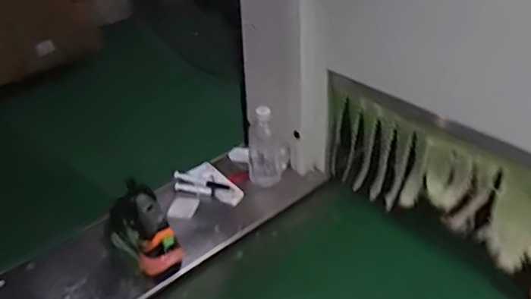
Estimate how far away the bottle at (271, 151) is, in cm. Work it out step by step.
Opposite edges: (266, 105), (266, 187)
Real size: about 17.2 cm
Size in the image = 187 - 105 = 82 px
Focal length: about 520 px
Depth = focal length * real size / size in the image = 520 * 17.2 / 82 = 109.1 cm
